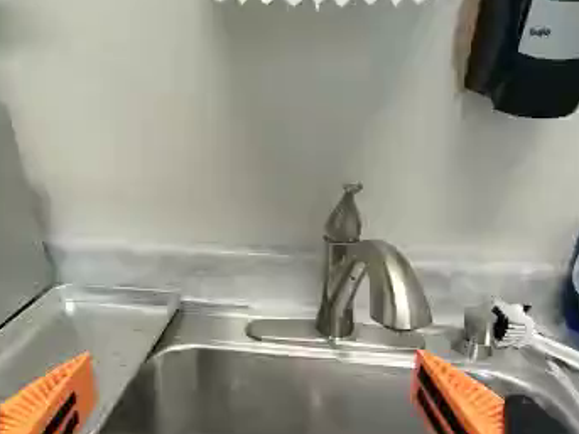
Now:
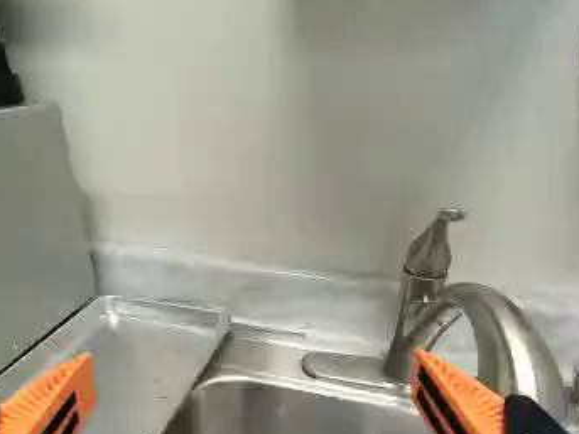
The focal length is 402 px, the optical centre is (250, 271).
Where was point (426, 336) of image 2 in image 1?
[345, 292]
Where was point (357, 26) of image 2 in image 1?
[273, 32]
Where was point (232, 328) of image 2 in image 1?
[182, 305]
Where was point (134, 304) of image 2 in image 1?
[88, 291]
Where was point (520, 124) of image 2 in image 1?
[410, 113]
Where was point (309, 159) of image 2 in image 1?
[241, 149]
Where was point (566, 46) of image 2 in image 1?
[439, 49]
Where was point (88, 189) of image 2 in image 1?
[37, 185]
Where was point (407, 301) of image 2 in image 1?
[329, 265]
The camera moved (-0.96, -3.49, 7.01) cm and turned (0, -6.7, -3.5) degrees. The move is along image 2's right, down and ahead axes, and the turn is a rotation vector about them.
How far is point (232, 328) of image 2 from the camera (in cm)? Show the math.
Match in image 1: (182, 305)
Lens distortion: small
Without the rotation = (182, 305) rotated by (0, 6.7, 3.5) degrees = (228, 302)
Shift in y = 302 - 328 = -26 px
Pixels from centre = 302 - 271 = 31 px
Depth = (focal length * move down - pixels from centre * move ahead) / shift = (402 * (-3.49) - 31 * 7.01) / (-26) = (-1402.98 - 217.31) / (-26) = -1620.29 / (-26) = 62.3 cm
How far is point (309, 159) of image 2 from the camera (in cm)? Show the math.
Match in image 1: (241, 149)
Lens distortion: small
Without the rotation = (241, 149) rotated by (0, 6.7, 3.5) degrees = (296, 149)
Shift in x = 296 - 309 = -13 px
Pixels from centre = 296 - 250 = 46 px
Depth = (focal length * move right - pixels from centre * move ahead) / shift = (402 * (-0.96) - 46 * 7.01) / (-13) = (-385.92 - 322.46) / (-13) = -708.38 / (-13) = 54.5 cm
